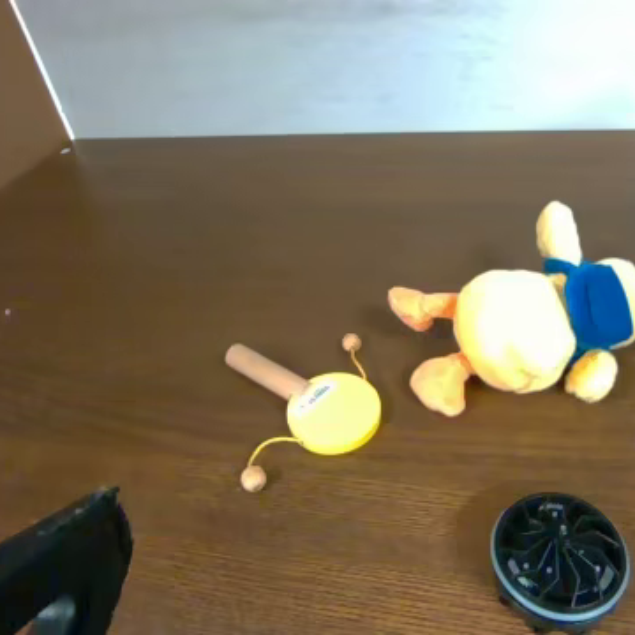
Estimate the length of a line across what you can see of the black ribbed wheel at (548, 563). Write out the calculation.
Physical size ≈ 5.1 cm
Endpoints: (493, 563), (628, 563)
Size in the image = 628 − 493 = 135 px
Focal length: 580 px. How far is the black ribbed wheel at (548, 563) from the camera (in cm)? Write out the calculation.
Distance from the camera = focal length × physical size ÷ size in the image = 580 × 5.1 ÷ 135 = 21.9 cm
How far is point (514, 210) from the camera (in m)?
0.47
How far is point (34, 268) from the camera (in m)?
0.47
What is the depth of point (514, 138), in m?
0.58
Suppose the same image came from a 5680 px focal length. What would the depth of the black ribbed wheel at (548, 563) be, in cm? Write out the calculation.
Distance from the camera = focal length × physical size ÷ size in the image = 5680 × 5.1 ÷ 135 = 214.6 cm
